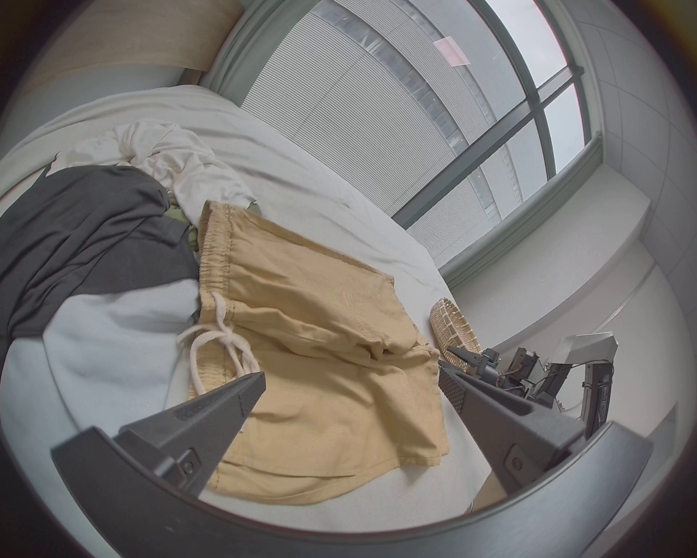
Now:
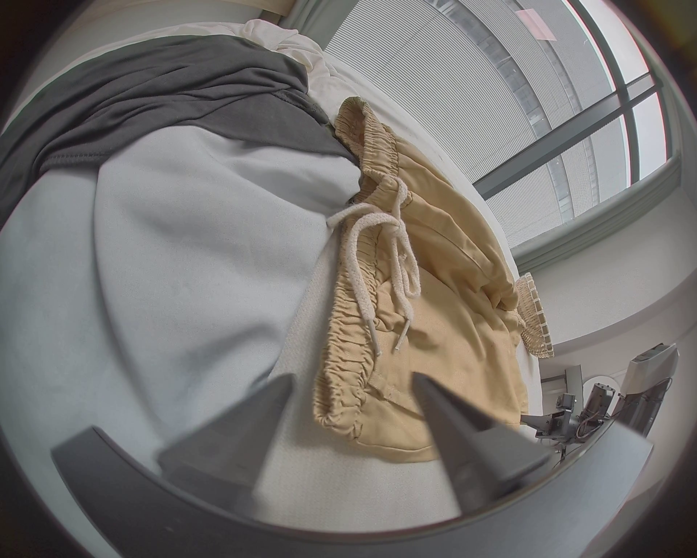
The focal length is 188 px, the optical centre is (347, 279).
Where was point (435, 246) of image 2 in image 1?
[274, 336]
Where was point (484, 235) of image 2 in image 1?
[324, 314]
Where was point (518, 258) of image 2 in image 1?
[449, 274]
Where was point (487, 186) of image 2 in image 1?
[405, 216]
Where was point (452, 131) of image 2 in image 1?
[365, 171]
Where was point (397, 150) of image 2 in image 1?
[230, 261]
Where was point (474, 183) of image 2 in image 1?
[396, 213]
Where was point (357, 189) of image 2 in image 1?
[196, 307]
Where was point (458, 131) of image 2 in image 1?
[371, 170]
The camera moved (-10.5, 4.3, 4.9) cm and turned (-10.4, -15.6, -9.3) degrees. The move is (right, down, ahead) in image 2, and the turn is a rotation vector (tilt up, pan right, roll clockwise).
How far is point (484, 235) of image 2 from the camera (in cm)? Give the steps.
Same point in image 1: (324, 314)
Lens distortion: too large to triangulate
Depth ≈ 15.5 cm
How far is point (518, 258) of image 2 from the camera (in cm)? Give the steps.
Same point in image 1: (449, 274)
Lens distortion: too large to triangulate
Depth ≈ 131.5 cm
